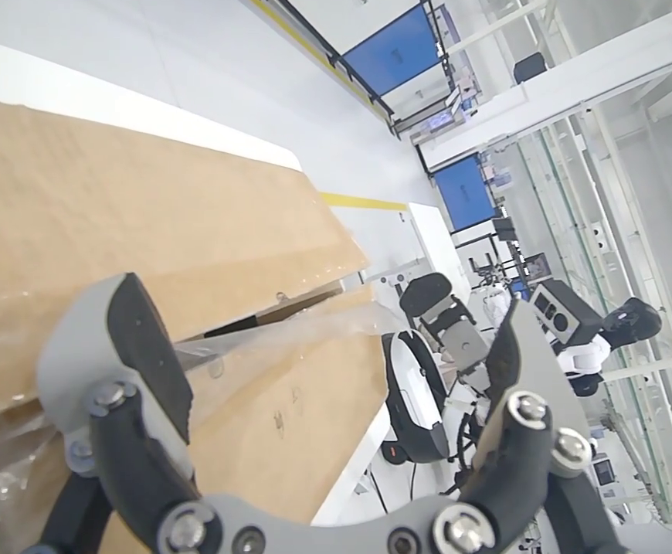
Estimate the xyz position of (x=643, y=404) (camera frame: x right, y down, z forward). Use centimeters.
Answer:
(489.9, 203.2, 569.4)

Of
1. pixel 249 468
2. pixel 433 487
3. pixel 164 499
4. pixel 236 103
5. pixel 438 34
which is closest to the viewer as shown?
pixel 164 499

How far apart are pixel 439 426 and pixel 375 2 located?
11.711 feet

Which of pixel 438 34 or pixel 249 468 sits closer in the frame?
pixel 249 468

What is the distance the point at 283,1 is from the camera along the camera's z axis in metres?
2.963

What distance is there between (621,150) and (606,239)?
4.432 feet

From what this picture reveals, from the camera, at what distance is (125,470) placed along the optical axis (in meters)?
0.065

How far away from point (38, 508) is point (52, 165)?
122 mm

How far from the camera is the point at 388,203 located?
4.011 metres

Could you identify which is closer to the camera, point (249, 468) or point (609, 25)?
point (249, 468)

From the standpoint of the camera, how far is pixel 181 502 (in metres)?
0.064

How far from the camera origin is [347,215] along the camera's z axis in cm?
294.5

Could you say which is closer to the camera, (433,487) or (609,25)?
(433,487)

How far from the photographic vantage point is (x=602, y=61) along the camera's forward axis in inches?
173.45

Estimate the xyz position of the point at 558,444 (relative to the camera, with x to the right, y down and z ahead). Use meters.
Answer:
(0.048, 0.036, 0.078)

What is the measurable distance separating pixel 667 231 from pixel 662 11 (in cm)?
293.9

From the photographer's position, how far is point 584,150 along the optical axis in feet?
18.756

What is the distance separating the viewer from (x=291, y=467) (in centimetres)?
20.5

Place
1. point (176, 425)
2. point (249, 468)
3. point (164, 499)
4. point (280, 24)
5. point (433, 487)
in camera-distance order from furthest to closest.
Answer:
1. point (280, 24)
2. point (433, 487)
3. point (249, 468)
4. point (176, 425)
5. point (164, 499)

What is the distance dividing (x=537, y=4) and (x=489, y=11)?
64.7 centimetres

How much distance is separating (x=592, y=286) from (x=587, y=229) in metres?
0.945

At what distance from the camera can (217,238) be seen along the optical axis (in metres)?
0.202

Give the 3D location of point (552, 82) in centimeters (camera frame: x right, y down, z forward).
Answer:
(287.0, -258.8, 487.8)
